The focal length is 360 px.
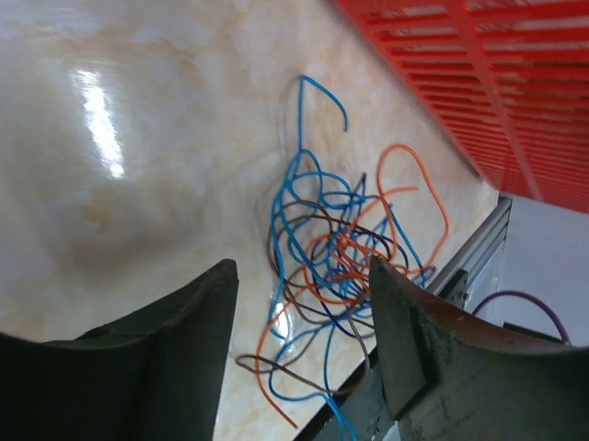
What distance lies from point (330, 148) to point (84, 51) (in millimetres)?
131

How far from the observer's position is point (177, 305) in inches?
3.68

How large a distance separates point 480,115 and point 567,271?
48.4 centimetres

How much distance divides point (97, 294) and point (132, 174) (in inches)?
1.76

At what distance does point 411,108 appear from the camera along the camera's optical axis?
269mm

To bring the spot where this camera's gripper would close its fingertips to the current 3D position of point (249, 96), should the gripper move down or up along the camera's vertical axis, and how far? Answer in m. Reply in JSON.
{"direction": "up", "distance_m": 0.074}

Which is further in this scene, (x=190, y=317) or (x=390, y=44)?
(x=390, y=44)

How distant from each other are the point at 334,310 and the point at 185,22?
18.4 centimetres

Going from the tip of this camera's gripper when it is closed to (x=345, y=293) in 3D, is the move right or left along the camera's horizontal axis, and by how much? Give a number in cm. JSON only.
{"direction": "right", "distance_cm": 2.8}

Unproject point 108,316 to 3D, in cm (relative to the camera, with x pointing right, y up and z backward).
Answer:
(-7.1, -3.5, -13.2)

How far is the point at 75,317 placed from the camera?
12.3 cm

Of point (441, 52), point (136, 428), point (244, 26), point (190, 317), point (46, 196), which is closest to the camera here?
point (136, 428)

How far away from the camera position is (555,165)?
27.4cm

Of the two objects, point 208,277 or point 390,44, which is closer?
point 208,277

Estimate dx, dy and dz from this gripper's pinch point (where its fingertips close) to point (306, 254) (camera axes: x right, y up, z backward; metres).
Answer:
(0.003, 0.000, -0.061)

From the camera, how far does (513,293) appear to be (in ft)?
2.070

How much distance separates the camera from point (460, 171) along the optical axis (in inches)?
15.12

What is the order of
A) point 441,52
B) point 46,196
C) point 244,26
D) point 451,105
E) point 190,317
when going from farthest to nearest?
point 451,105, point 441,52, point 244,26, point 46,196, point 190,317

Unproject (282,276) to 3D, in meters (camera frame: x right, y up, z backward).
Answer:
(-0.009, -0.030, -0.195)

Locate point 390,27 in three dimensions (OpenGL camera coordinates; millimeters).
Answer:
(43, 91, -167)

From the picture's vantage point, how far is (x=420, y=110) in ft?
0.918

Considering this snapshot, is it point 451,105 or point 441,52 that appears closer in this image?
point 441,52

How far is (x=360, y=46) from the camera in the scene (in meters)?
0.205

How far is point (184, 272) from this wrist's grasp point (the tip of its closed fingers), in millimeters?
50

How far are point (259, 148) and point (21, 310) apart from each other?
107mm

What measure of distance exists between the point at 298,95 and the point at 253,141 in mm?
36

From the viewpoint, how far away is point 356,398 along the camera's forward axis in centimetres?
31.0
